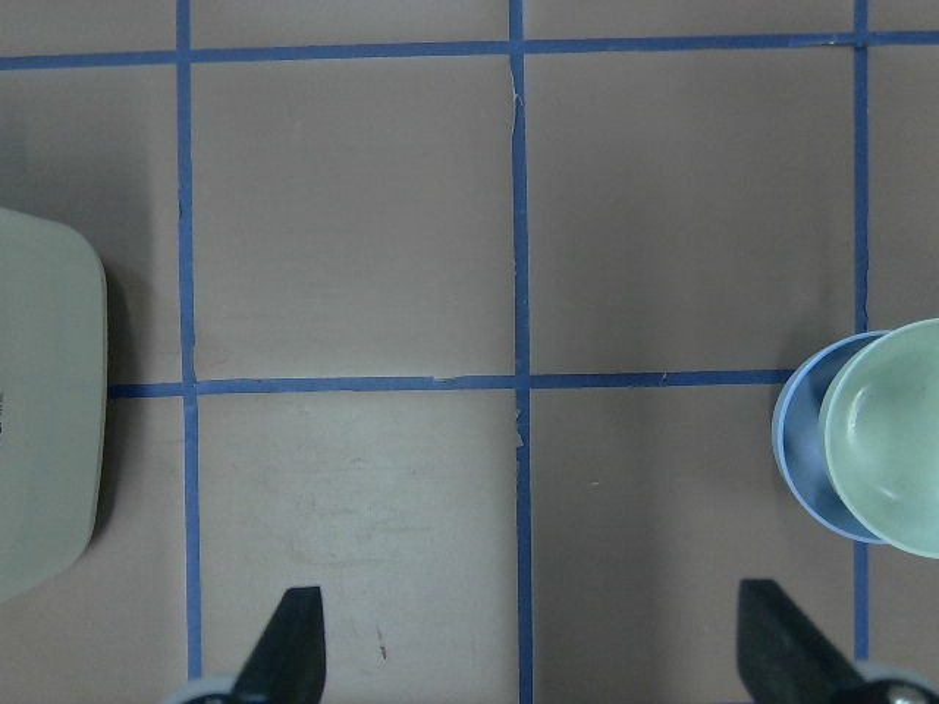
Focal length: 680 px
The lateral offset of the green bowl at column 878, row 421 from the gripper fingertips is 268 mm right.
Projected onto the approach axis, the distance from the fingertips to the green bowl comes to 316 mm.
